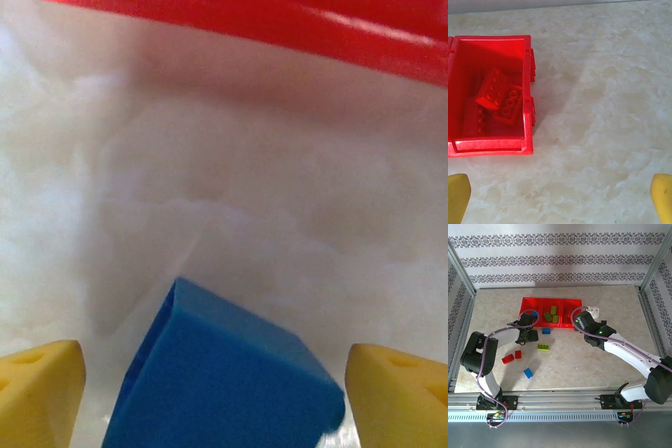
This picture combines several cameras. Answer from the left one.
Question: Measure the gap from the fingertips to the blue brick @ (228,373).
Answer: 0.026 m

